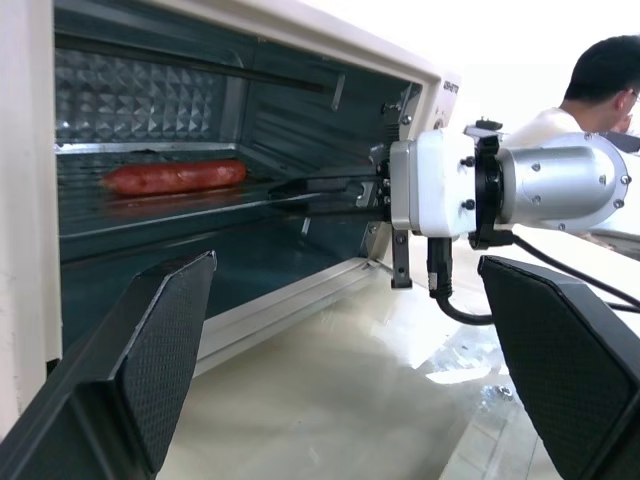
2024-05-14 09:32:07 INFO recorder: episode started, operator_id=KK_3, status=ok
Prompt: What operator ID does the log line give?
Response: The operator ID in the log line is KK_3.

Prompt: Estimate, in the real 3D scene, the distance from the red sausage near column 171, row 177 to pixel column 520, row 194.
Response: Between the red sausage near column 171, row 177 and pixel column 520, row 194, the distance is 243 mm.

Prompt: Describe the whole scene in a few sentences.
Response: A small oven with a pale frame stands open on a light, shiny surface, with a red sausage lying on the rack inside. A white and silver robot arm with a black gripper reaches toward the oven from the right, and the dark jaws of another gripper show at the bottom of the view. A person with short dark hair is partly visible in the background at the right.

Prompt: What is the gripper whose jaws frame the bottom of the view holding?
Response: Nothing; its jaws are empty.

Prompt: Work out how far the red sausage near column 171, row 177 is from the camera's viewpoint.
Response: The image puts the red sausage near column 171, row 177 at a depth of 305 mm.

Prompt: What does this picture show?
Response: It shows a robot arm reaching into an open oven that has a red sausage inside, seen from between another gripper's jaws.

